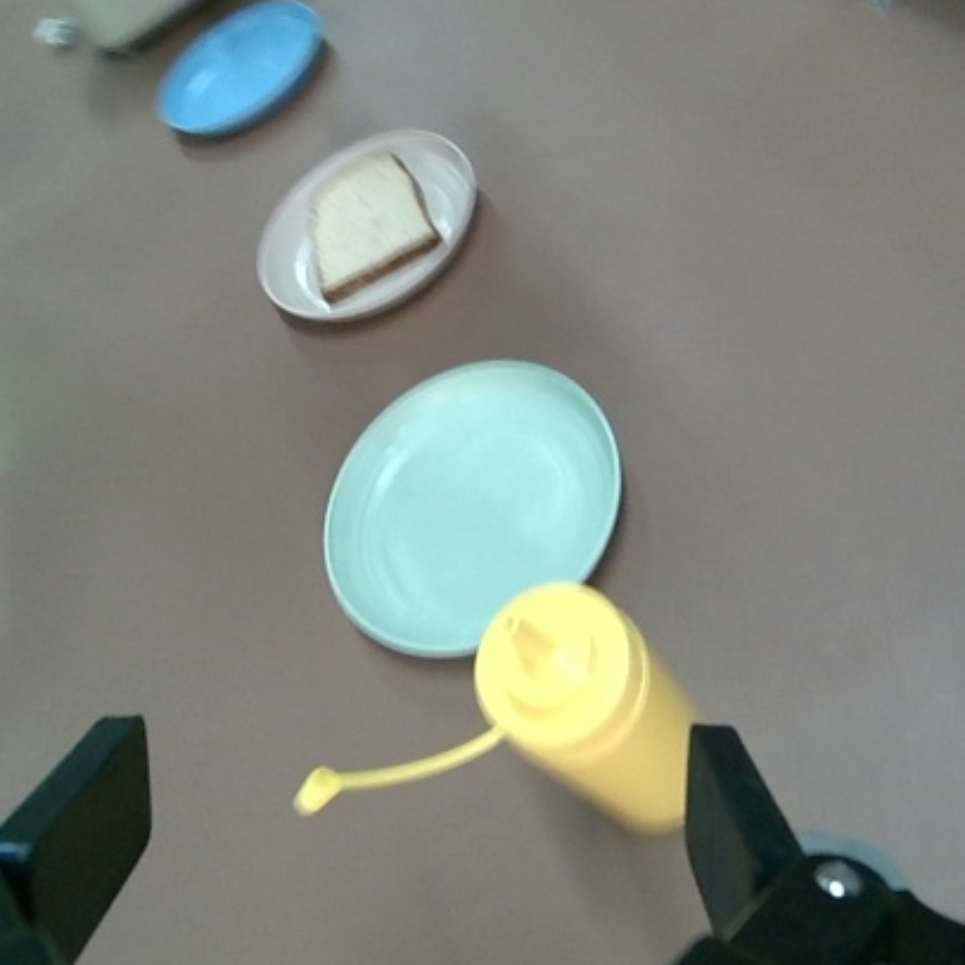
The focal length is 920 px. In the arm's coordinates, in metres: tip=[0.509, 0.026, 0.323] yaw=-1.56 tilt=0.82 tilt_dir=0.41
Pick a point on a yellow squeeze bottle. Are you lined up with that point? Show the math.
Yellow squeeze bottle: at (572, 686)
Going straight down, the gripper lands at: (740, 928)
Gap right in the image ~ -0.020 m
Gap up in the image ~ 0.061 m
Image right, in the arm's axes = (cos(yaw), sin(yaw)) = (cos(-1.56), sin(-1.56)) = (0.011, -1.000)
Image up, in the arm's axes = (-sin(yaw), cos(yaw)) = (1.000, 0.011)
Move = gap right * image right + gap up * image up = -0.020 * (0.011, -1.000) + 0.061 * (1.000, 0.011) = (0.061, 0.021) m
New position = tip + move = (0.509, 0.026) + (0.061, 0.021) = (0.570, 0.047) m
Distance to move = sqrt(0.061**2 + 0.021**2) = 0.065 m
Lined up (within 0.02 m)? 0.065 >= 0.02, so no
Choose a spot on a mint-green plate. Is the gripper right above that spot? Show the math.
Mint-green plate: at (477, 491)
Going straight down, the gripper lands at: (740, 928)
Gap right in the image ~ -0.123 m
Gap up in the image ~ 0.251 m
Image right, in the arm's axes = (cos(yaw), sin(yaw)) = (cos(-1.56), sin(-1.56)) = (0.011, -1.000)
Image up, in the arm's axes = (-sin(yaw), cos(yaw)) = (1.000, 0.011)
Move = gap right * image right + gap up * image up = -0.123 * (0.011, -1.000) + 0.251 * (1.000, 0.011) = (0.250, 0.126) m
New position = tip + move = (0.509, 0.026) + (0.250, 0.126) = (0.759, 0.152) m
Distance to move = sqrt(0.250**2 + 0.126**2) = 0.280 m
Lined up (within 0.02 m)? 0.280 >= 0.02, so no
